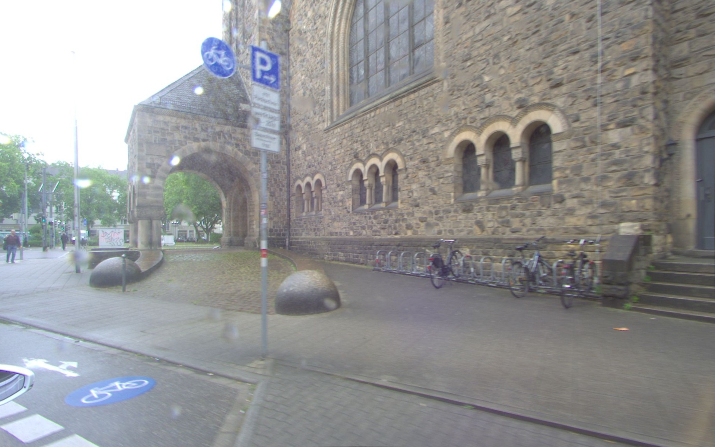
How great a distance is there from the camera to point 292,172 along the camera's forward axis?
19734 millimetres

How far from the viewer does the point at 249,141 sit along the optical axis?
3936 mm

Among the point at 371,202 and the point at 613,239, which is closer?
the point at 613,239

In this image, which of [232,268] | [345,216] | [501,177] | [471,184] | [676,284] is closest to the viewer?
[676,284]

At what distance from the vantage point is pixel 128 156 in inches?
825

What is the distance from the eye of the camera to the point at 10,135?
7352 cm

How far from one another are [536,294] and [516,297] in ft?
2.42

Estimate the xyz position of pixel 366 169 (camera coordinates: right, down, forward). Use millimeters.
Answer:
(339, -2276, 14156)

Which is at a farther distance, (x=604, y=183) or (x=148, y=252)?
(x=148, y=252)

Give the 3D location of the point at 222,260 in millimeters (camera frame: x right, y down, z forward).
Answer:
(-5471, 1195, 14816)

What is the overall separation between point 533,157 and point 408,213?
13.9 ft

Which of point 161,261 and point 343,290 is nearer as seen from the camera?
point 343,290

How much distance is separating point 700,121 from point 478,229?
486 centimetres

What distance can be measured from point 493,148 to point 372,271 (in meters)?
5.30

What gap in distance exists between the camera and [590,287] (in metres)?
6.79

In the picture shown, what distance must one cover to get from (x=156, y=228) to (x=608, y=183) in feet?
54.8

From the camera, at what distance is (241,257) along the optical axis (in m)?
16.1

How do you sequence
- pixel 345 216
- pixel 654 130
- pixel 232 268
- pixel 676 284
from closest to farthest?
pixel 676 284
pixel 654 130
pixel 232 268
pixel 345 216

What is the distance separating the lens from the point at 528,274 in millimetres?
7651

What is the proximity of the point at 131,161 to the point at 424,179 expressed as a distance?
656 inches

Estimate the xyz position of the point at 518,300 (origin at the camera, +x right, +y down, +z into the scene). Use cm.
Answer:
(317, 131, 719)

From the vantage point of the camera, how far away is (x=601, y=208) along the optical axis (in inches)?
293

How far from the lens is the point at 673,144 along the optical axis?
6.82 metres
